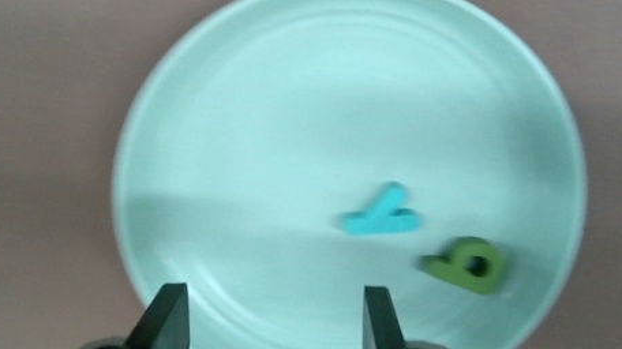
**Question:** Align with the teal y-shape at 381,217: left or right?
1. left 2. right
**Answer:** 2.

**Question:** What forward advance puts the fingertips level with the teal y-shape at 381,217?
1. 0.040 m 2. 0.153 m 3. 0.297 m 4. 0.079 m
**Answer:** 4.

**Question:** Q: in the gripper's own frame, how should the end effector translate to align with the green plate at 323,79?
1. 0.016 m to the right / 0.070 m up 2. 0.016 m to the right / 0.070 m down
**Answer:** 1.

**Question:** What's the along-axis gap between the gripper tips and the olive green letter at 469,263?
1. 0.125 m 2. 0.081 m 3. 0.053 m
**Answer:** 2.

**Question:** Which way is the olive green letter at 469,263 from the fingertips, left or right, and how far?
1. 0.085 m to the left 2. 0.085 m to the right
**Answer:** 2.

**Question:** vertical gripper-frame offset to the teal y-shape at 381,217?
**Answer:** 0.007 m up

